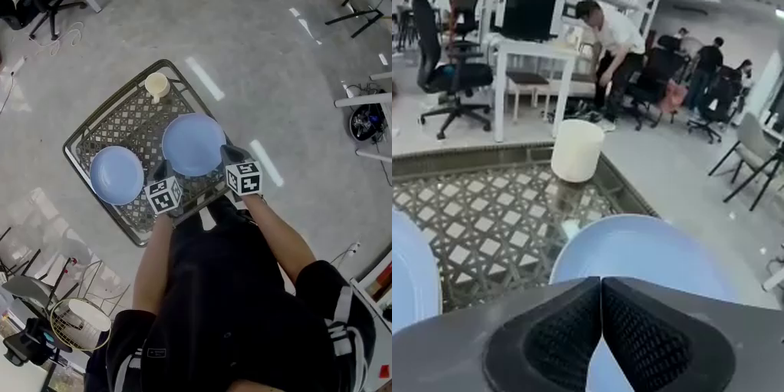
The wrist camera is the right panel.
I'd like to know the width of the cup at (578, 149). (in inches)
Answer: 3.1 inches
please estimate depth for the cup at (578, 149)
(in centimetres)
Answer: 33.8 centimetres
